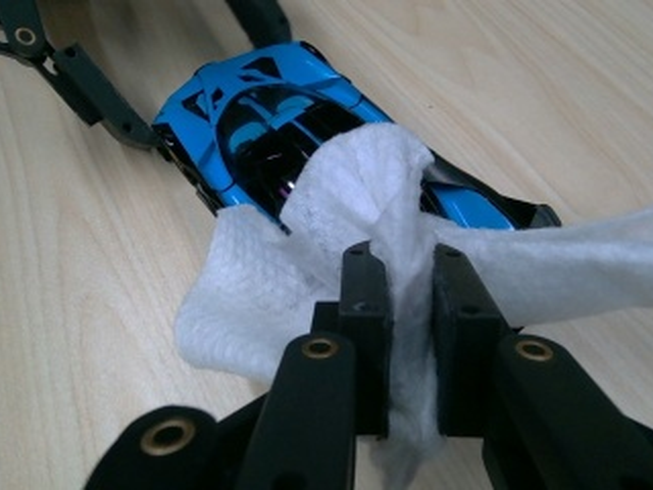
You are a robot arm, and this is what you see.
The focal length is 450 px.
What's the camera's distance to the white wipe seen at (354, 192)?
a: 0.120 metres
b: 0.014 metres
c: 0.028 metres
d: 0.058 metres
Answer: a
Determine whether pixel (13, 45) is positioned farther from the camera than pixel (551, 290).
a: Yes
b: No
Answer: a
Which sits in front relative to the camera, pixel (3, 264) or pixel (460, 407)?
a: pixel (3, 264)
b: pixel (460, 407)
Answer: b
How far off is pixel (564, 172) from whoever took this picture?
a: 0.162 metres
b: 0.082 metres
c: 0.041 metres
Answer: a
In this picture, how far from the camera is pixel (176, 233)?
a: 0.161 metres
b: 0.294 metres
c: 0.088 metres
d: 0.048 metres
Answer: a
